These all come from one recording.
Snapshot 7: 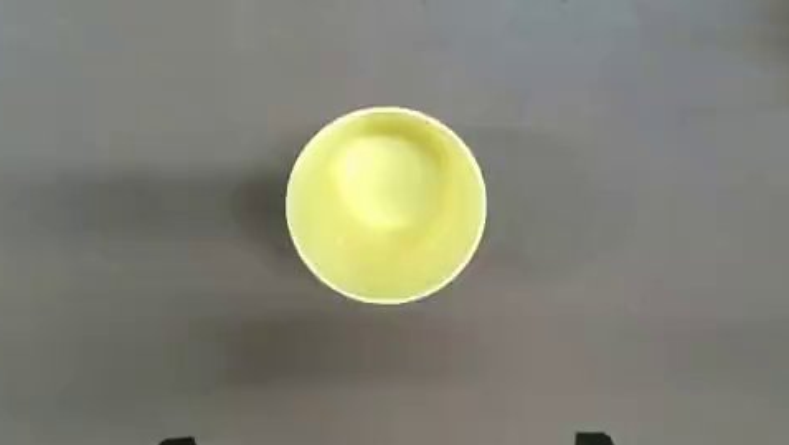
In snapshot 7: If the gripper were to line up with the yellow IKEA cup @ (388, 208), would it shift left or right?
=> left
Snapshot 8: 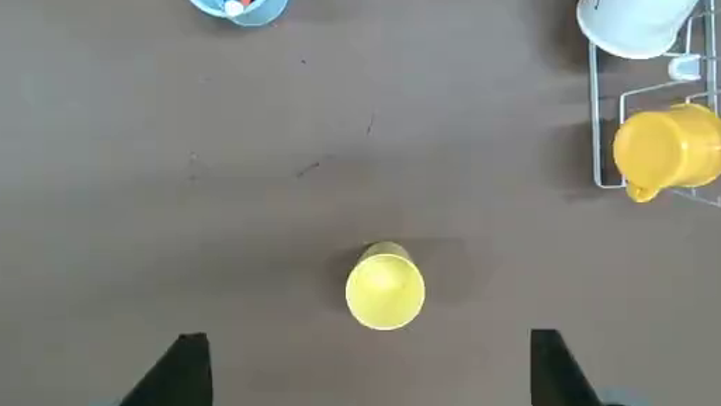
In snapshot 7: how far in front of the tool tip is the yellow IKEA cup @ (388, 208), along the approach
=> approximately 167 mm
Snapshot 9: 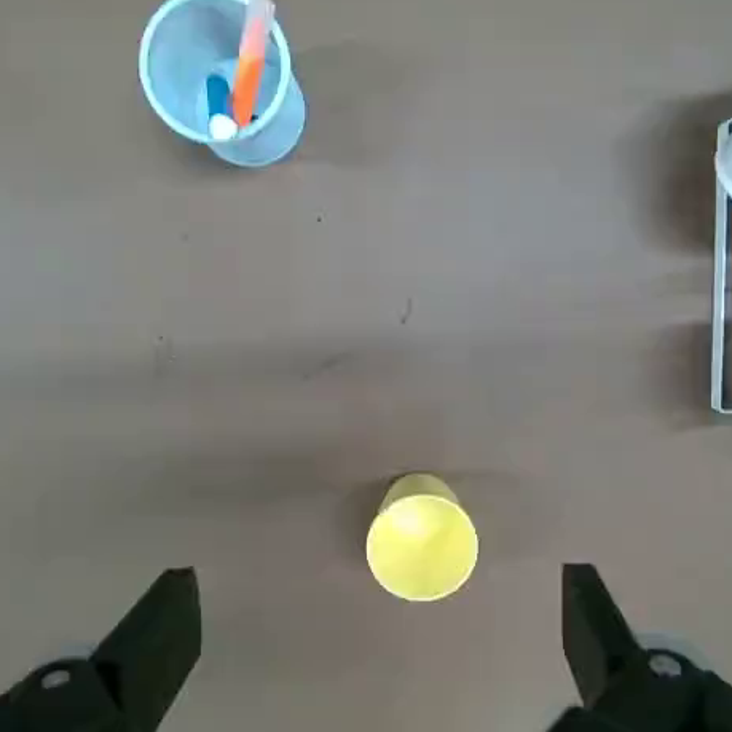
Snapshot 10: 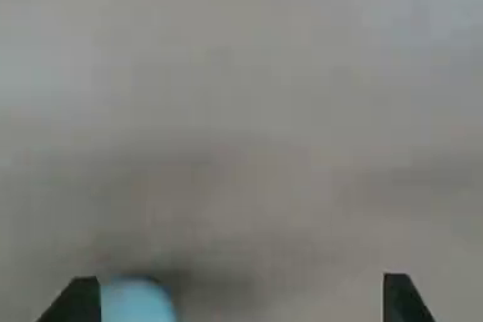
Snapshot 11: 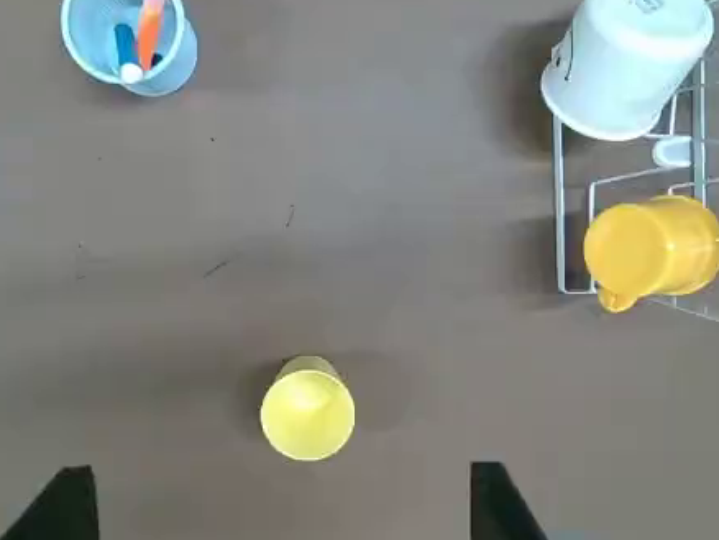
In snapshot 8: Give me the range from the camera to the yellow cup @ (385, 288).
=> approximately 558 mm
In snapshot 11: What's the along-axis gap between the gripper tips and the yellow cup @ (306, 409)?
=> approximately 380 mm
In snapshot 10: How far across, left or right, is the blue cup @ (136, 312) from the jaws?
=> left: 73 mm
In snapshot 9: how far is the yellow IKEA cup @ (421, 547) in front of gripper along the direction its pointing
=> approximately 287 mm
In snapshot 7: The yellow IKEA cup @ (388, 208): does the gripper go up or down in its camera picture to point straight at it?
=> up
